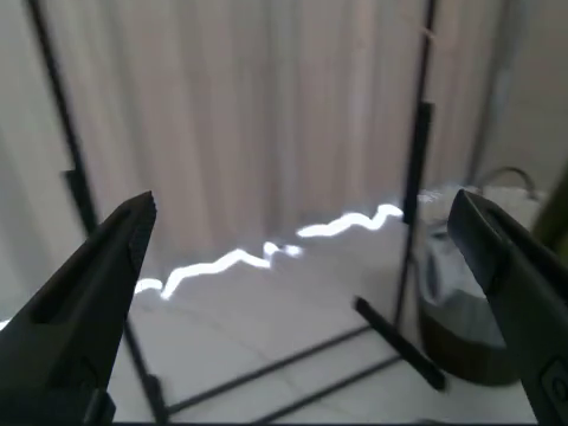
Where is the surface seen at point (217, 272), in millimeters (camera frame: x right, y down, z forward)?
(-259, 235, 1515)

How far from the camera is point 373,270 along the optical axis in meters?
1.523

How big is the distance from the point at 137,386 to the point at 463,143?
1.783 meters

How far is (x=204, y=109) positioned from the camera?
128.3 cm

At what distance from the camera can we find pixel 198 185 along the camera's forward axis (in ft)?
4.544

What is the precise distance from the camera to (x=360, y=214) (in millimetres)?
1811

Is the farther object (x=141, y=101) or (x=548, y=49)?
(x=548, y=49)

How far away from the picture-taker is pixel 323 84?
1.446 meters

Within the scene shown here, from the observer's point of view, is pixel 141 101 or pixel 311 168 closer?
pixel 141 101

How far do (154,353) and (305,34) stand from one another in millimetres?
1165

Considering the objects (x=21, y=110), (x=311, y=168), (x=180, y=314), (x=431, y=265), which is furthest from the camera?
(x=311, y=168)

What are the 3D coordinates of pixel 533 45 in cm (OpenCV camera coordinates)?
(96.0, -64.5, 150.0)

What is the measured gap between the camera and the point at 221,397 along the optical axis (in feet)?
3.475

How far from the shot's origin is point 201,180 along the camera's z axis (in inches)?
54.45

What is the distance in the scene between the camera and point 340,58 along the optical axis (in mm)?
1434

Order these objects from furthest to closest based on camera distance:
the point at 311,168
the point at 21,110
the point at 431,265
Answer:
1. the point at 311,168
2. the point at 21,110
3. the point at 431,265

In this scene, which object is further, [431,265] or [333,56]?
[333,56]

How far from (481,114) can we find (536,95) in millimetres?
292

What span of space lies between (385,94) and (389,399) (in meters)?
1.131

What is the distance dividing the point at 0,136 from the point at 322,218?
1196 millimetres

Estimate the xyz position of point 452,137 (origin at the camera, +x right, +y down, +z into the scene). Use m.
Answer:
(0.824, -0.366, 1.895)

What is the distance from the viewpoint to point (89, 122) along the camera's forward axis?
1.143m

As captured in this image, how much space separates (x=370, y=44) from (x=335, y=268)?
34.10 inches
